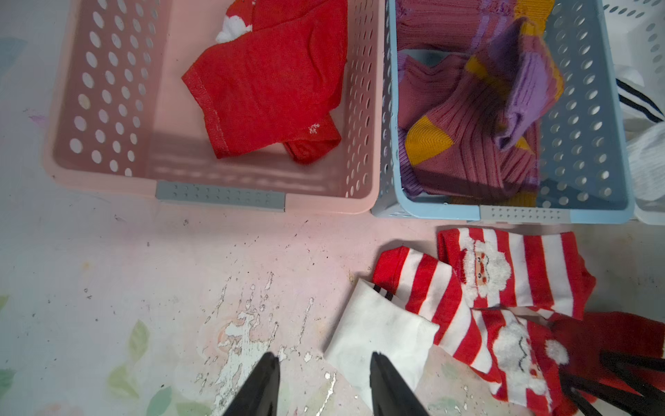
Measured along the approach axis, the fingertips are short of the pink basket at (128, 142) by 0.144 m.
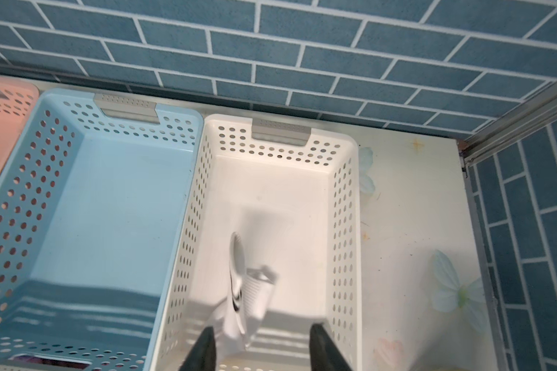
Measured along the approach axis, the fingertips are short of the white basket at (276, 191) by 0.292 m.
